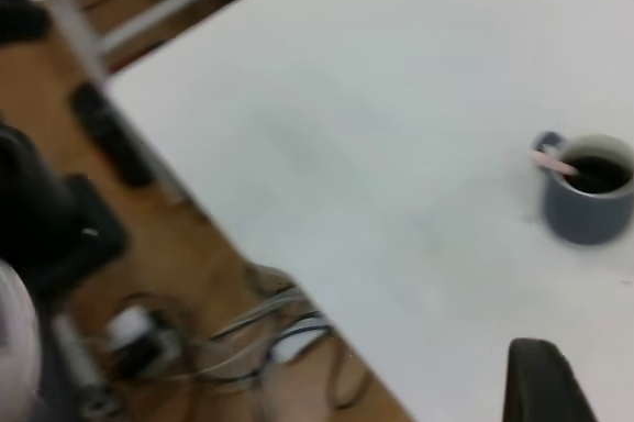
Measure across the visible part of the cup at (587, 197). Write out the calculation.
Actual size ≈ 10.6 cm
Edge pixels: (587, 136), (587, 244)
Size in pixels = 244 - 136 = 108 px
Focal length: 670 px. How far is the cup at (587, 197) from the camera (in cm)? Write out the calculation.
Distance = focal length * actual size / size in pixels = 670 * 10.6 / 108 = 65.8 cm
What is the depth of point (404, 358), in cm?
62.7
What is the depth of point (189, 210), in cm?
185.7
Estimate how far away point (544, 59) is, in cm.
80.9
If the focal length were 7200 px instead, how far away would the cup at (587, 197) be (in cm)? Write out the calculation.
Distance = focal length * actual size / size in pixels = 7200 * 10.6 / 108 = 706.7 cm
